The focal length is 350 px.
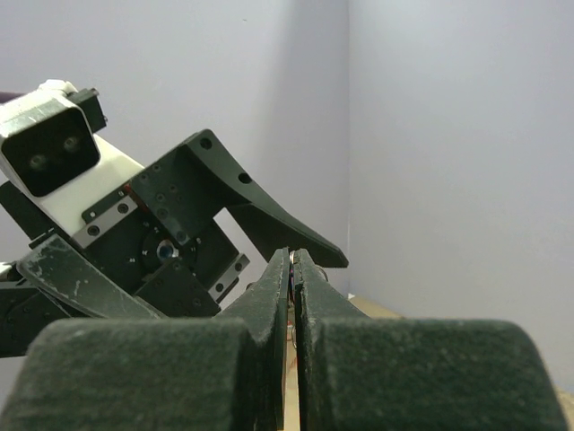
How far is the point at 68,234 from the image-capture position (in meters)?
0.194

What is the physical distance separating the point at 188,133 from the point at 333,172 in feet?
1.313

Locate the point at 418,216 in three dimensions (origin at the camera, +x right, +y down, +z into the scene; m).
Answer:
(0.291, -0.008, 0.816)

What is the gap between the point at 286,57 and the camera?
0.768m

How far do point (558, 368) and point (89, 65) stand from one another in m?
0.965

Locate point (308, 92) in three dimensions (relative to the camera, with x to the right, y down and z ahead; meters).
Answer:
(0.035, -0.300, 0.825)

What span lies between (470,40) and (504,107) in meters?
0.141

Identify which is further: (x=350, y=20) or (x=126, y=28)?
(x=350, y=20)

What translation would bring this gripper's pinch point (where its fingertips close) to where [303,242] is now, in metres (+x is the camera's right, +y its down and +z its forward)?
(0.007, -0.003, 0.052)

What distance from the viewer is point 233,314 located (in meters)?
0.080

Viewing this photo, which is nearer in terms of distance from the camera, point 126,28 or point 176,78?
point 126,28

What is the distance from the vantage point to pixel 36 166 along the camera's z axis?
0.571 ft

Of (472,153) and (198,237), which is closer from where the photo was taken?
(198,237)

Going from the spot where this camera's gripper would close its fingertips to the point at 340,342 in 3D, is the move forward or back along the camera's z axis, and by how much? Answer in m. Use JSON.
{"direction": "back", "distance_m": 0.116}

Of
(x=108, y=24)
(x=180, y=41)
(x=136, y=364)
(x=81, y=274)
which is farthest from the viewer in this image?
(x=180, y=41)

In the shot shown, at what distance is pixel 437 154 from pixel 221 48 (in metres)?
0.491

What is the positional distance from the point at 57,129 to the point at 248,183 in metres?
0.102

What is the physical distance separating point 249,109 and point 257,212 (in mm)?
586

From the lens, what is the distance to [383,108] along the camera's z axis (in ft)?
2.728

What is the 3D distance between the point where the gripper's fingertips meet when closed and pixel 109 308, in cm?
9.2

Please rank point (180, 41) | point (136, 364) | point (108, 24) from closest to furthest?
point (136, 364)
point (108, 24)
point (180, 41)

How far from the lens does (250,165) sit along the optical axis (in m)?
0.774

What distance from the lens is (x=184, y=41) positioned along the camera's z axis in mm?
632

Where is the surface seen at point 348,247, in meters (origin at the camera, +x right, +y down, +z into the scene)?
(0.161, 0.079, 1.025)

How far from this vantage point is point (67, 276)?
16.5 centimetres

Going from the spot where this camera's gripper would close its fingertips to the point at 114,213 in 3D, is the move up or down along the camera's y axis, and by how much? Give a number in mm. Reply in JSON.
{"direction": "up", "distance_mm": 20}

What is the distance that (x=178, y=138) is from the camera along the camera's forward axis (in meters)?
0.663
